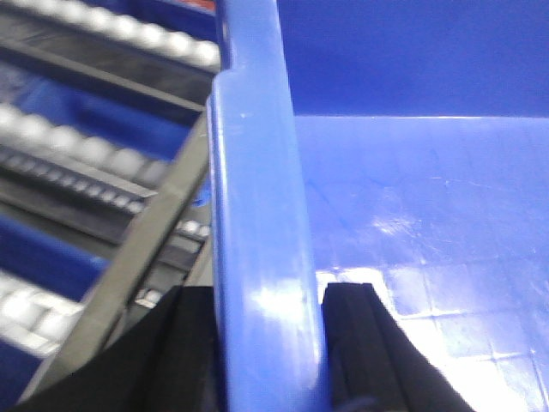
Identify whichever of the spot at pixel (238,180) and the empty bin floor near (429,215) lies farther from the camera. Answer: The empty bin floor near (429,215).
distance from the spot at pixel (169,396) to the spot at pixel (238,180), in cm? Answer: ~4.6 cm.
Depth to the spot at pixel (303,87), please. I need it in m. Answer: ~0.288 m.
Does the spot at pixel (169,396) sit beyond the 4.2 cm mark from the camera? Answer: Yes.
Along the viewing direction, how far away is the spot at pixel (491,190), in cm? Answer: ~31.4 cm.
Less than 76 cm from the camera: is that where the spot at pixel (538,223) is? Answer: Yes.
